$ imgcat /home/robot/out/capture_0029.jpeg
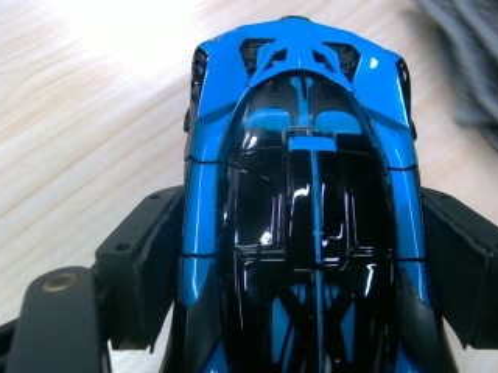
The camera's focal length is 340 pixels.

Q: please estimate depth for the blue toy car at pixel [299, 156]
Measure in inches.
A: Around 3.1 inches.
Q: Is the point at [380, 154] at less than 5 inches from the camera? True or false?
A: True
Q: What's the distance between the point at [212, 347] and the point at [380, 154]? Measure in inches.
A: 2.3 inches
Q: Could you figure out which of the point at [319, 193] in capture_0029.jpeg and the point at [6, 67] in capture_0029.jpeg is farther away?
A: Probably the point at [6, 67] in capture_0029.jpeg.
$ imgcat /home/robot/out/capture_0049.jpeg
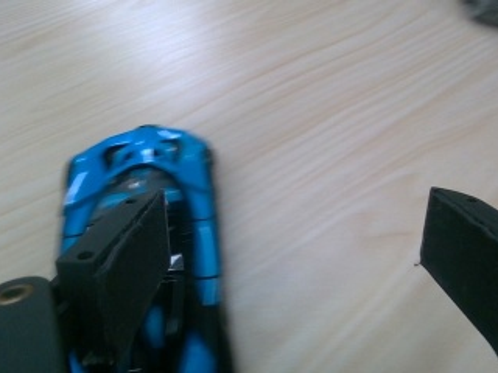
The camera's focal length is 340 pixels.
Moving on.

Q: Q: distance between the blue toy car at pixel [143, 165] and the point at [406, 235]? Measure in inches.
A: roughly 5.2 inches
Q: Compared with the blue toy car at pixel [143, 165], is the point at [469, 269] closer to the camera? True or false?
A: True
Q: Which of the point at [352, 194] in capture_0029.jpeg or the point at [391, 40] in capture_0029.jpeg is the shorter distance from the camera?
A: The point at [352, 194] in capture_0029.jpeg is nearer the lens.
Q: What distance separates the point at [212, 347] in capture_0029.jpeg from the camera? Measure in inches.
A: 2.8 inches or so.
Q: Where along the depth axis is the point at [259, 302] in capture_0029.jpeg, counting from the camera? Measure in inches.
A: I'd estimate 2.8 inches.
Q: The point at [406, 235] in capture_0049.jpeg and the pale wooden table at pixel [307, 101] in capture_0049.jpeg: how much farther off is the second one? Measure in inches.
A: By about 1.8 inches.
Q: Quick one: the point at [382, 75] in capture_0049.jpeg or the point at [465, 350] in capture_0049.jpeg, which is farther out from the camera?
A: The point at [382, 75] in capture_0049.jpeg.
